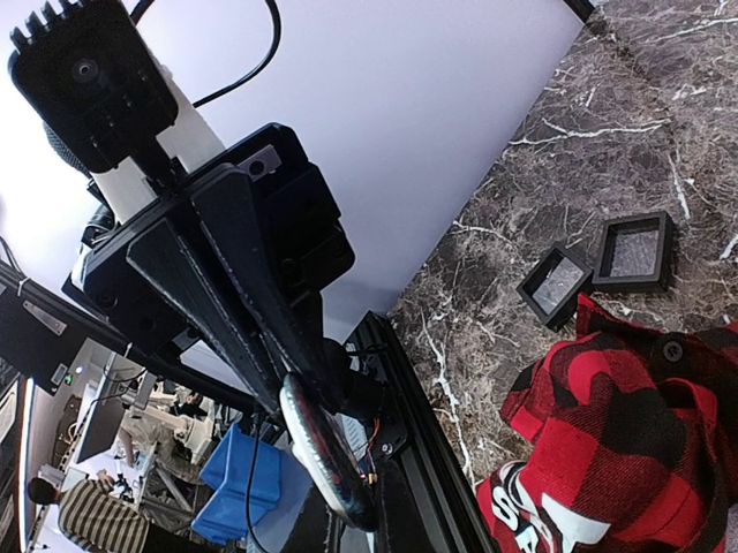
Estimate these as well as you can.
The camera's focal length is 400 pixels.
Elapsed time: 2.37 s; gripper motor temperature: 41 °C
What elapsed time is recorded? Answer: The recorded elapsed time is 2.37 s.
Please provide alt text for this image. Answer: A black robotic gripper holds a shiny rounded object near a marbled surface bearing checked fabric and two small dark frames.
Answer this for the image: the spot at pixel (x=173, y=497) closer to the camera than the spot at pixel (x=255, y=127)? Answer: no
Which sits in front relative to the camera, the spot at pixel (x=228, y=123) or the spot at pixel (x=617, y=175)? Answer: spot at pixel (x=617, y=175)
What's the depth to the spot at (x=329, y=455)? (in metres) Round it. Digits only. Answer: 0.07
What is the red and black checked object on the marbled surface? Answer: It is a piece of checked fabric that appears to be a garment, with a button and white lettering.
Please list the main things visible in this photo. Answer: Black gripper, shiny rounded object, checked fabric, two small dark frames, marbled surface, blue bin, cables, person in striped top
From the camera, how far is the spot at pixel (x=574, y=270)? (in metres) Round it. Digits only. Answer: 0.35
